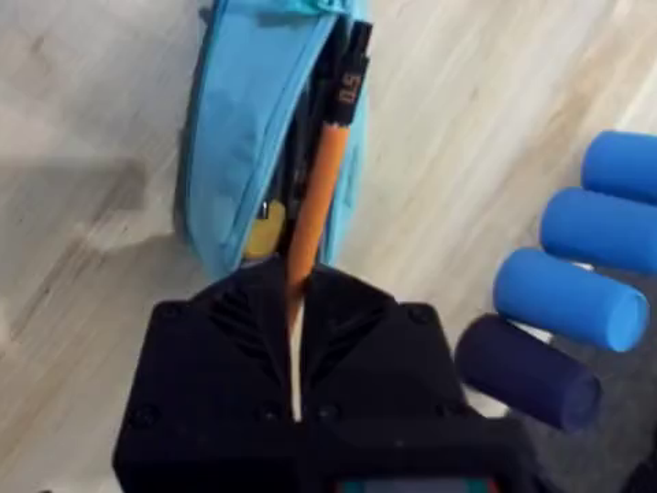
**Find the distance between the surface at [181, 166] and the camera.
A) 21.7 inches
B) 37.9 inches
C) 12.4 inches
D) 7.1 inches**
C) 12.4 inches

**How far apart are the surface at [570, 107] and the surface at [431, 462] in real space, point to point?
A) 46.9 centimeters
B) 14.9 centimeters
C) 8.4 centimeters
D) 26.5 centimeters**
A) 46.9 centimeters

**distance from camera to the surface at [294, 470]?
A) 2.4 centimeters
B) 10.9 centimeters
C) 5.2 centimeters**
B) 10.9 centimeters

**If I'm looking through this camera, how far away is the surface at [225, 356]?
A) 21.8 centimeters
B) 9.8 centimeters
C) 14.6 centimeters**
C) 14.6 centimeters

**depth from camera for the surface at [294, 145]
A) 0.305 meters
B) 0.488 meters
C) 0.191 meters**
A) 0.305 meters

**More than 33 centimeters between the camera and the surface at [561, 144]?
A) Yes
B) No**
A) Yes

